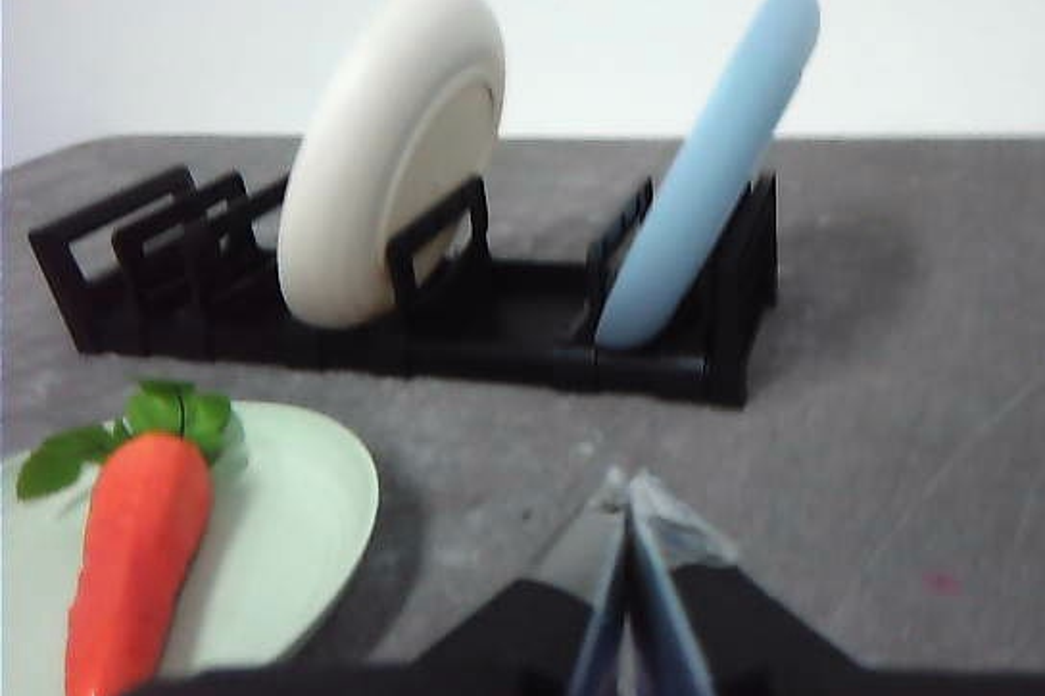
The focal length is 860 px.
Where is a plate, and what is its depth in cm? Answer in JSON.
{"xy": [404, 127], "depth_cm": 38.7}
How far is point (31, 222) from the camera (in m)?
0.741
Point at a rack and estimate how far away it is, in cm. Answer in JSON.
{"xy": [189, 291], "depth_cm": 51.0}
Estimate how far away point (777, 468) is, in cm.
36.7
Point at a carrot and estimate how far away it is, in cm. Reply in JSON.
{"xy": [150, 502], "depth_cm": 32.5}
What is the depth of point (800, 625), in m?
0.089
